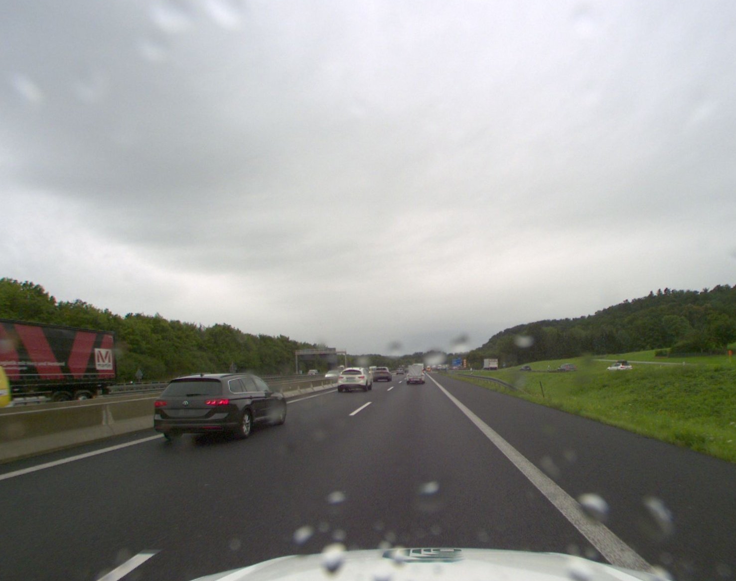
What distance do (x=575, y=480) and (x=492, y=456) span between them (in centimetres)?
204

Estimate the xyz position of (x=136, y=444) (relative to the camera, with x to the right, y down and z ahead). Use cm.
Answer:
(-490, 327, 1050)

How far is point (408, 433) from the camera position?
10784mm

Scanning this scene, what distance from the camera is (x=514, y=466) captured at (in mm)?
6834

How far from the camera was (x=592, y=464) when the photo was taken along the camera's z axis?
6777 millimetres

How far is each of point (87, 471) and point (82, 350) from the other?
1831cm

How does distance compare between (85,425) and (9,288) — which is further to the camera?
(9,288)

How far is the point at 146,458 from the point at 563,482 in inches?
279

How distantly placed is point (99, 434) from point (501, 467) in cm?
894

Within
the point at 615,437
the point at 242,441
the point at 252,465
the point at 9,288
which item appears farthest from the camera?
the point at 9,288

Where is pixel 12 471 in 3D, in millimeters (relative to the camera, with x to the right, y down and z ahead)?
(-5529, 2836, 7820)

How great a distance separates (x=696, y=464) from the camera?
650 cm

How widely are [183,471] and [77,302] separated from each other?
74431 mm

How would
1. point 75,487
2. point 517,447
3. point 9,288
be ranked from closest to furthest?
point 75,487 → point 517,447 → point 9,288

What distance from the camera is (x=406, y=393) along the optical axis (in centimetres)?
2823

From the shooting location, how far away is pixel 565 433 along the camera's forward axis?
33.3 ft

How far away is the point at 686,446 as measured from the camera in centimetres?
830

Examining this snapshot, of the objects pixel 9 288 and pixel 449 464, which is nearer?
pixel 449 464

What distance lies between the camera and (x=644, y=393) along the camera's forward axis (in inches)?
731

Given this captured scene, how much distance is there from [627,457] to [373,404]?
13421 mm

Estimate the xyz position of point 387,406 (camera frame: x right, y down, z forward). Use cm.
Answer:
(83, 461, 1910)

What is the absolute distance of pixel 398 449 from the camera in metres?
8.72

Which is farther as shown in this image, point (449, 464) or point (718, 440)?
point (718, 440)
